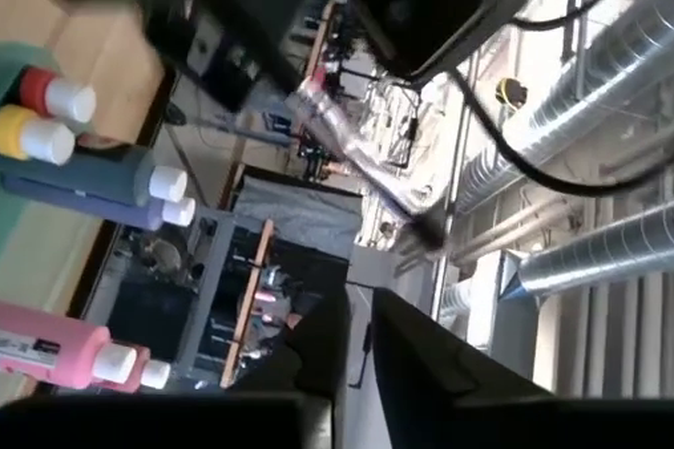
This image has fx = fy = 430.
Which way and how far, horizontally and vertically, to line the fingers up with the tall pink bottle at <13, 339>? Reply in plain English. To center the tall pink bottle at <13, 339> on the tool axis, the gripper moves 23.8 centimeters left and 12.9 centimeters down.
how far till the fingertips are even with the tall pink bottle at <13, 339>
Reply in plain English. The remaining forward travel before the fingers are even with the tall pink bottle at <13, 339> is 17.0 centimeters.
